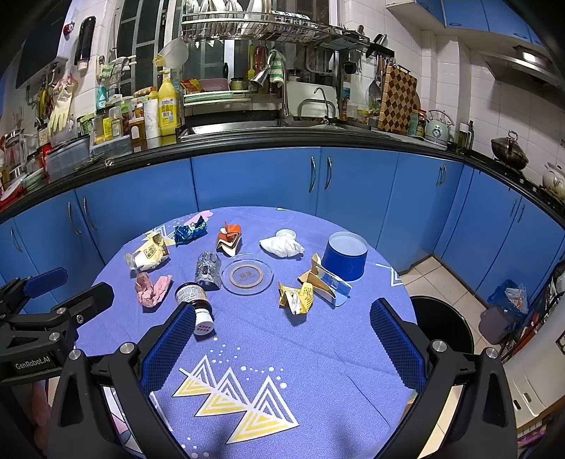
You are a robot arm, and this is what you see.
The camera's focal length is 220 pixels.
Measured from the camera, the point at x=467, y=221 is 39.5 inches away.
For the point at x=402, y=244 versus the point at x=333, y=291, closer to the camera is the point at x=333, y=291.
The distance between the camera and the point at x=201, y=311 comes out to 9.7 inches.
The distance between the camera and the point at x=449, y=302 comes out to 39.0 inches.
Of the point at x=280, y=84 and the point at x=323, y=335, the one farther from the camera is the point at x=280, y=84.
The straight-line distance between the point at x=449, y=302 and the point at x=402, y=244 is 20.2 inches.
